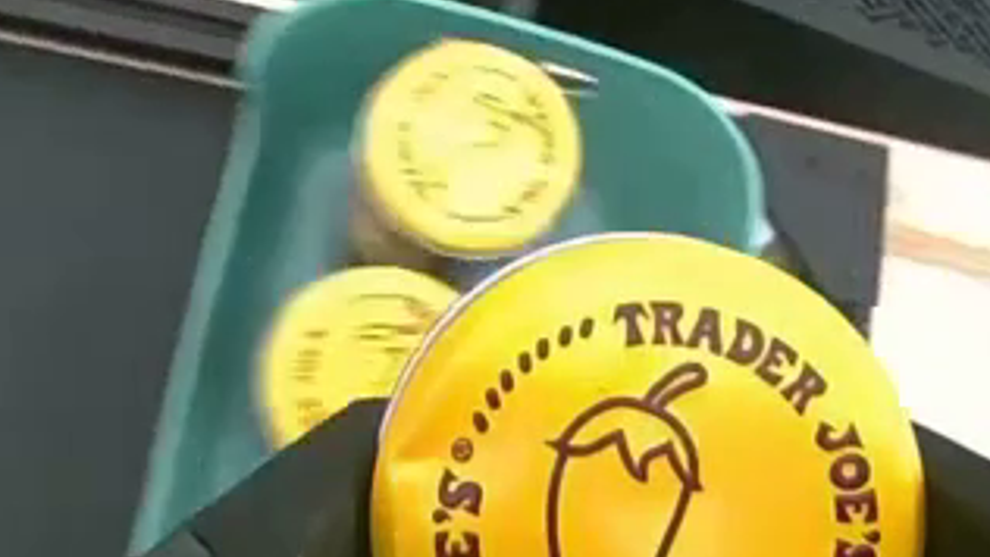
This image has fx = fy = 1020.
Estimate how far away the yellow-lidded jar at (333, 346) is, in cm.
21.7
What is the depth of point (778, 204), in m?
0.357
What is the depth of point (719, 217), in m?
0.300
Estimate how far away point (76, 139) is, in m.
0.310
